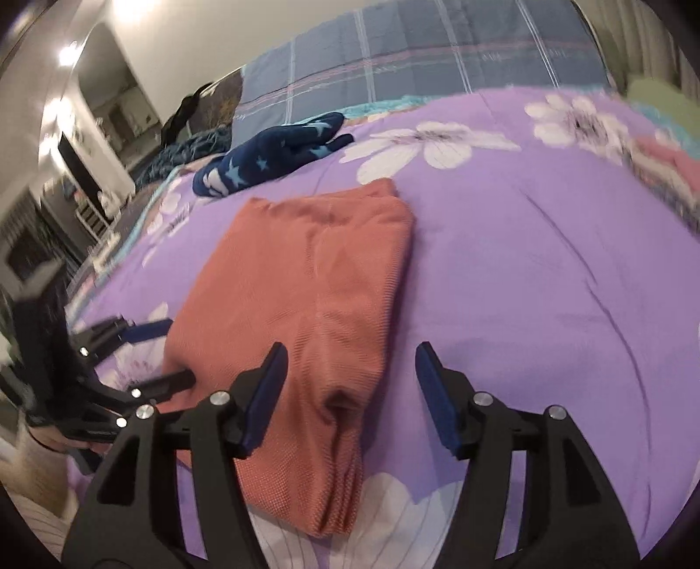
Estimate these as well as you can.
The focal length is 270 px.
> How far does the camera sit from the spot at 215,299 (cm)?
The spot at 215,299 sits about 20.7 centimeters away.
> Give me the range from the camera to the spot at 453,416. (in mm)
Roughly 70 millimeters.
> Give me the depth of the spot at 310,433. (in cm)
Approximately 11.7 centimeters.
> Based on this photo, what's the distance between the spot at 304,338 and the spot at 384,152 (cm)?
Just about 24.4 centimeters.
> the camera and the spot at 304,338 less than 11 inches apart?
Yes
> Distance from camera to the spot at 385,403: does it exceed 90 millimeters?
Yes
